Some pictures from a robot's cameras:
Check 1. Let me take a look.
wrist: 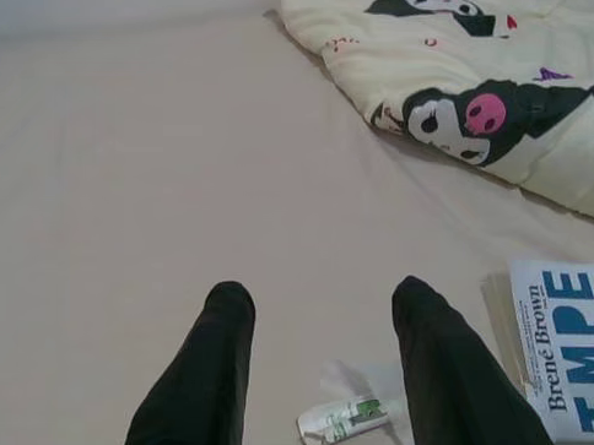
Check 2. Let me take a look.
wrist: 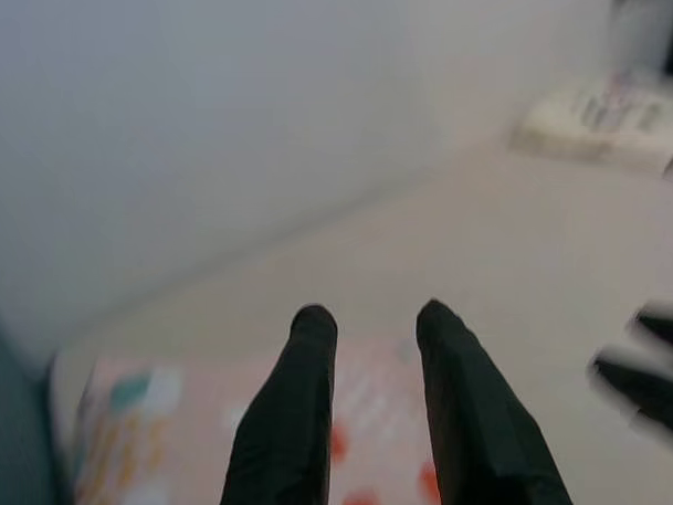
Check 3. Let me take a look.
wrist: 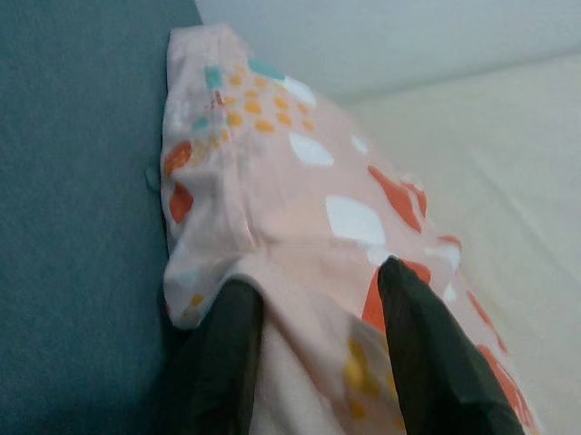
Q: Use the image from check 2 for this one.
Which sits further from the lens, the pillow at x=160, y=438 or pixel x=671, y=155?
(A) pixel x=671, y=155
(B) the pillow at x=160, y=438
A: (A)
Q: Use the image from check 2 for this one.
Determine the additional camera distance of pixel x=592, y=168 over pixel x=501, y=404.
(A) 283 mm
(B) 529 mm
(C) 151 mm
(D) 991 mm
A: (D)
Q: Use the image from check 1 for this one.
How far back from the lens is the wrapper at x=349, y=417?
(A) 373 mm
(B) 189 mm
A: (A)
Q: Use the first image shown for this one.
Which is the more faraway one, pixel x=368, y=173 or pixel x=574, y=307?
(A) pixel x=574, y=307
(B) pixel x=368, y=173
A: (B)
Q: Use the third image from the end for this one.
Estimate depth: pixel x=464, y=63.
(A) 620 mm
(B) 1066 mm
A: (A)
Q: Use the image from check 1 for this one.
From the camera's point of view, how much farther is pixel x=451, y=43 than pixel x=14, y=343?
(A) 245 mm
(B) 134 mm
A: (A)
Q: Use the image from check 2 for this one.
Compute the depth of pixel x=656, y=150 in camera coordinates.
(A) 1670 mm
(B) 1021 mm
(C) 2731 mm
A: (B)
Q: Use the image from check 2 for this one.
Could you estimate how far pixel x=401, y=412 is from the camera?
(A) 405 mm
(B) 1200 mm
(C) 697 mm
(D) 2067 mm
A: (A)
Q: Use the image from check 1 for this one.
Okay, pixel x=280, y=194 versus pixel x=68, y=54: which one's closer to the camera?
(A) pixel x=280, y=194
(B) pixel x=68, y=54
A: (A)
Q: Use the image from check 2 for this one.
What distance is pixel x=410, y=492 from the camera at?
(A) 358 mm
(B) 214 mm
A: (A)
